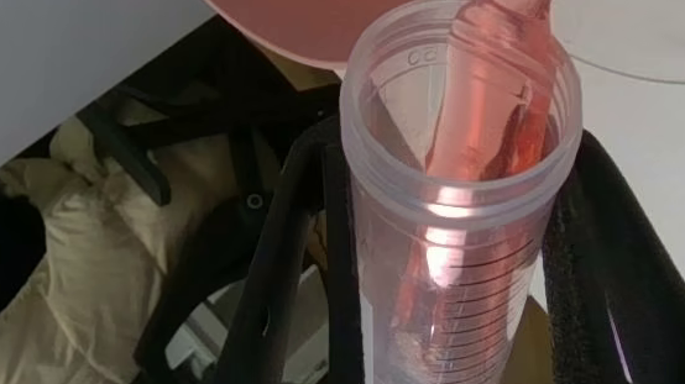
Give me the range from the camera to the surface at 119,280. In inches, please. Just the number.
42.1
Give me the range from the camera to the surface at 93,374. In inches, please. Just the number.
43.5
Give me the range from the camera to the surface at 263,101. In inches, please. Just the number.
44.7
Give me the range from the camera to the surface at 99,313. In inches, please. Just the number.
42.1
